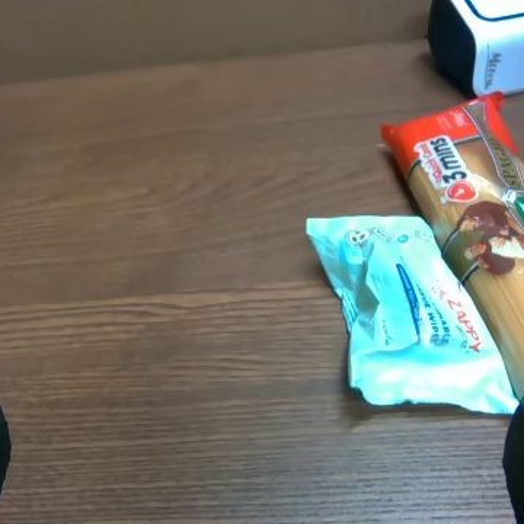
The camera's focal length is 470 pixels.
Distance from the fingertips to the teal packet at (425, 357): 16.4 centimeters.
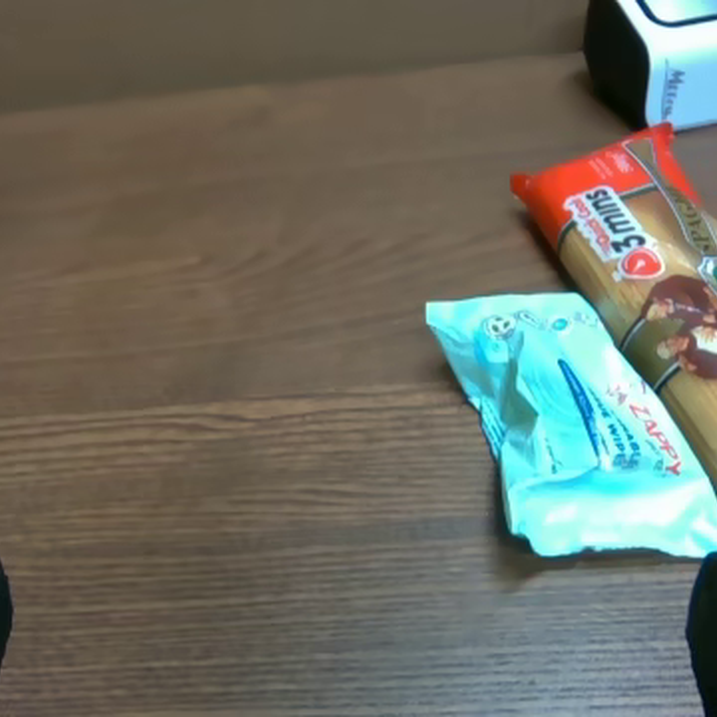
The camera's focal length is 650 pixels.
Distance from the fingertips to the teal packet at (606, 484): 17.1 centimeters.
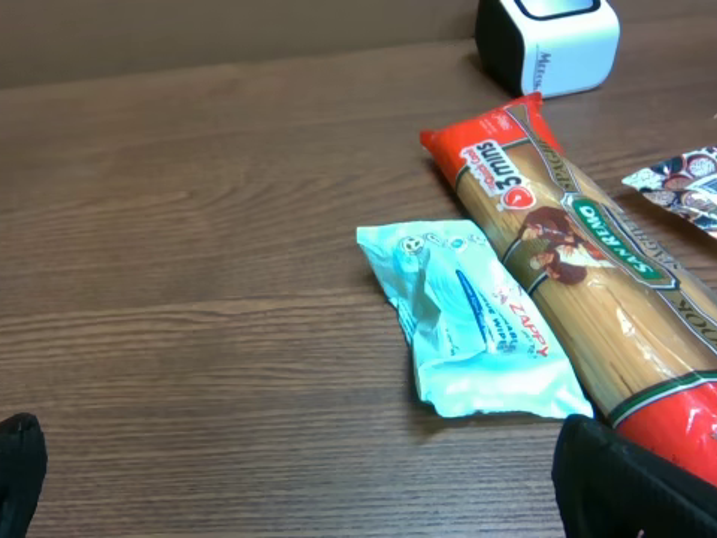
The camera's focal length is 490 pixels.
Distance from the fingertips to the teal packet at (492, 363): 17.1 centimeters.
